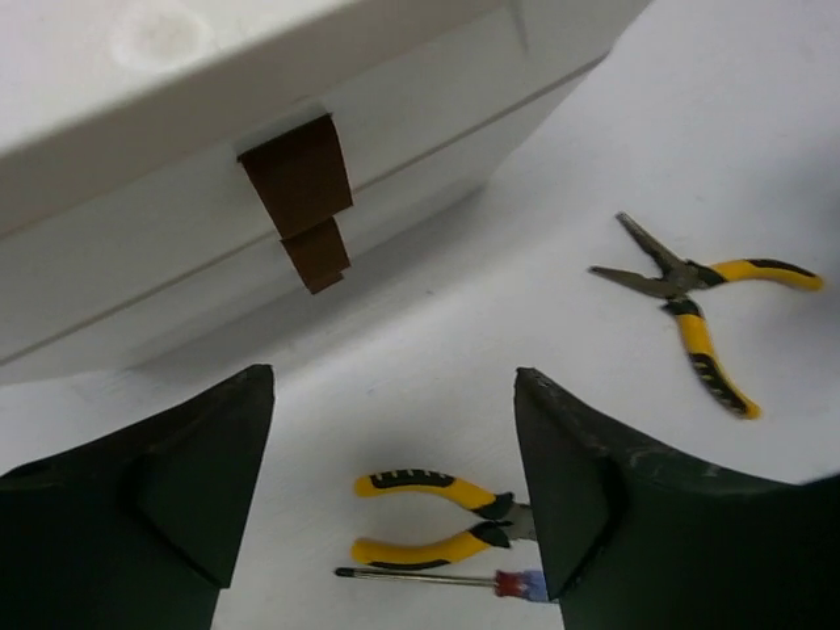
Once the image is turned upside down by a half-turn rotation, is the red-blue screwdriver at (x=526, y=584) on the left or right of the pliers at (x=684, y=276)?
[a] left [b] right
=> b
If the pliers at (x=684, y=276) were shoved straight away from the red-blue screwdriver at (x=526, y=584), which way would it slide in the camera's view, left or right?
[a] left [b] right
=> b
Viewing this photo on a small screen that starts at the top and scrolls down, which of the pliers at (x=684, y=276) or the red-blue screwdriver at (x=526, y=584) comes into view last?
[a] the red-blue screwdriver [b] the pliers
=> a
